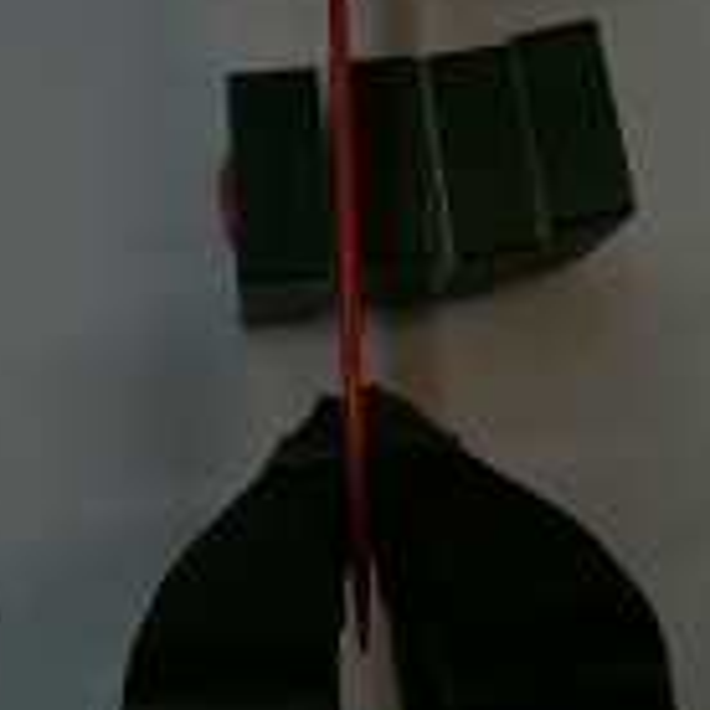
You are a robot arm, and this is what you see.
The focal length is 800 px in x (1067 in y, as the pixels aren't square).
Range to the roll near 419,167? 6.7 in
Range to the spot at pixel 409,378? 8.3 in
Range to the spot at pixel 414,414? 4.7 in
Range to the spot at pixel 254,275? 6.6 in
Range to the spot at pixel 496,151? 6.7 in
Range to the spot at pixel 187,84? 8.7 in
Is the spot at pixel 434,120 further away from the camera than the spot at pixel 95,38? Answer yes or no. no
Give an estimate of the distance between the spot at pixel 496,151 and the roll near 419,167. 0.7 in
